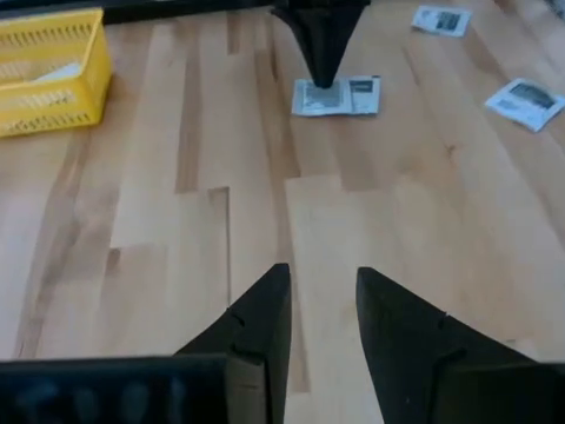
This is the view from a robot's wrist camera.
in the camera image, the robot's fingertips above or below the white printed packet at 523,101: Below
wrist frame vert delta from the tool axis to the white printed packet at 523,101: Up 3.6 cm
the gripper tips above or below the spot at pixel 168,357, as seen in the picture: Above
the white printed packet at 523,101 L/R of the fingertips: Right
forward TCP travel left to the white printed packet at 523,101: 24.4 cm
